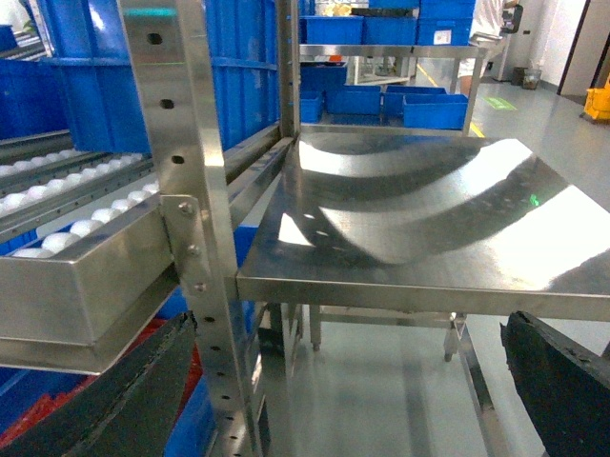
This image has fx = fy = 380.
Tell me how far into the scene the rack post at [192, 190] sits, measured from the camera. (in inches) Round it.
14

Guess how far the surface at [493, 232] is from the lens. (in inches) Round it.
22

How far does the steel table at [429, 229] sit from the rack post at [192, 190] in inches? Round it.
14

